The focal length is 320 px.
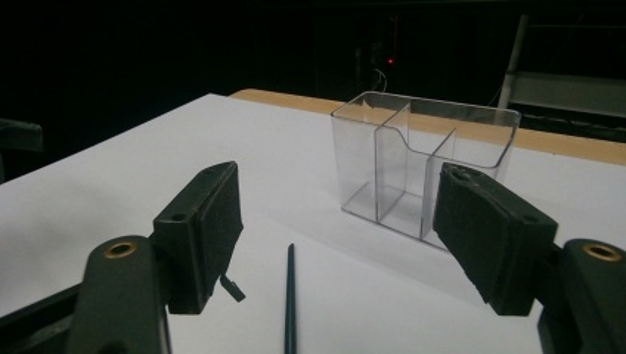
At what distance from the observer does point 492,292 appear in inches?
3.00

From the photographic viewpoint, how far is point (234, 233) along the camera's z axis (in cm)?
9.6

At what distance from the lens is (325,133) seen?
464 millimetres

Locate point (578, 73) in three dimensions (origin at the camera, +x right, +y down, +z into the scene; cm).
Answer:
(111.8, -43.7, 134.1)

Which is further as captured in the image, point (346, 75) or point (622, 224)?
point (346, 75)

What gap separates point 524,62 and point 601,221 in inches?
57.60

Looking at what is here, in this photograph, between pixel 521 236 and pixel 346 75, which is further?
pixel 346 75

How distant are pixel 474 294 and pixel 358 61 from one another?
165.7 centimetres

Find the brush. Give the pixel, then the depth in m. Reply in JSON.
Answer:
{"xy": [290, 303], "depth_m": 0.235}

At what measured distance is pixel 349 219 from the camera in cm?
30.7

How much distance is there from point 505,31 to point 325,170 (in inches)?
64.74

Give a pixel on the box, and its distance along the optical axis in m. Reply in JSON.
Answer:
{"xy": [412, 167], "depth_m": 0.234}

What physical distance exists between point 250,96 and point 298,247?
485 millimetres

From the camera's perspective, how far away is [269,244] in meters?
0.29

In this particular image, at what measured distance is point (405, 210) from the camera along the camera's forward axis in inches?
10.29

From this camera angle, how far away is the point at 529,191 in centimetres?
31.1

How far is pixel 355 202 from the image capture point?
30.0cm

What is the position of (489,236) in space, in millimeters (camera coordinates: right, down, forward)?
(43, 14, 77)

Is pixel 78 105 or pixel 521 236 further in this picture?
pixel 78 105
